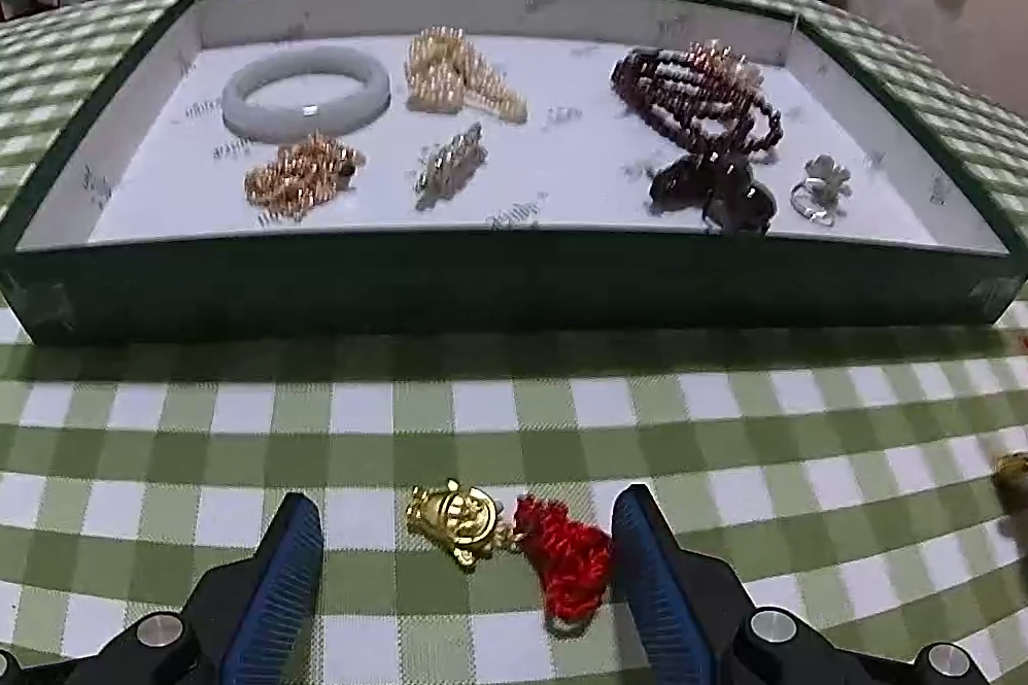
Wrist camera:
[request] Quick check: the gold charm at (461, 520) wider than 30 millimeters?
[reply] No.
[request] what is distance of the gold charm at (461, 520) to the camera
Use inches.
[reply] 5.0 inches.
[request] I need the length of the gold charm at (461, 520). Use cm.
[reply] I make the gold charm at (461, 520) about 2.1 centimeters.
